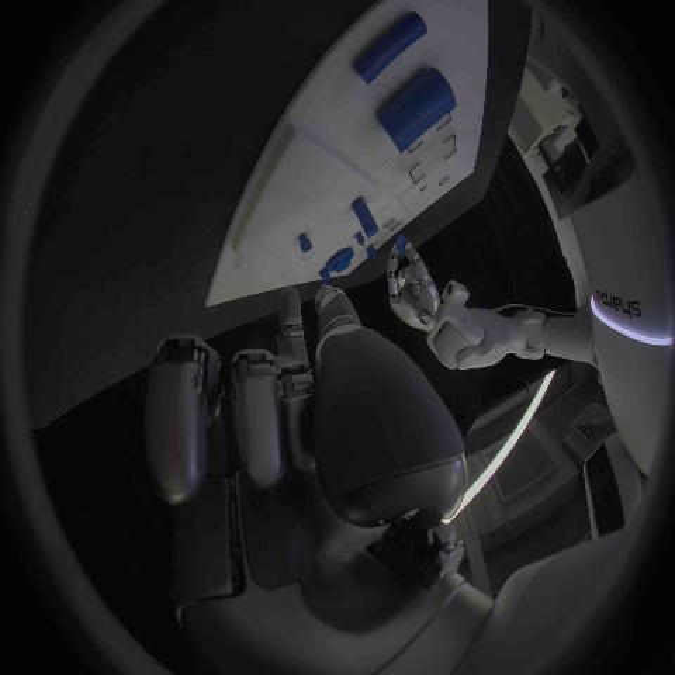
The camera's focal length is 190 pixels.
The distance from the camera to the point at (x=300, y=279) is 14.0in.
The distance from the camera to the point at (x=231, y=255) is 6.9in.
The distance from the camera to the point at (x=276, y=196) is 5.1in.
